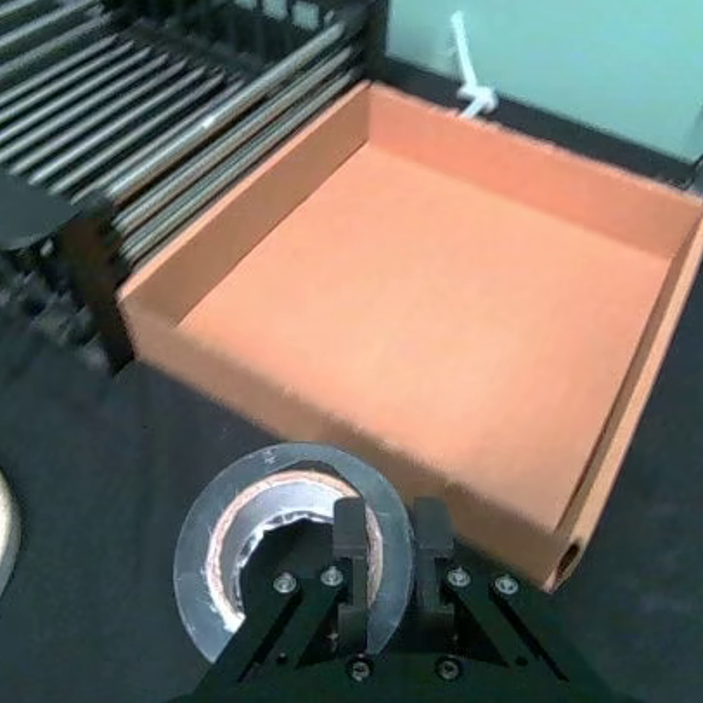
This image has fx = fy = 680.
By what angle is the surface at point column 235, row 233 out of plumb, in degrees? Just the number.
1

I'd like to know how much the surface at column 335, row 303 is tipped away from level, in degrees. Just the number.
1

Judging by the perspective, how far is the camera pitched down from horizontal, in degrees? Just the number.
51

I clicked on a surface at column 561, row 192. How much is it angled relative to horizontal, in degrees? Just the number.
88

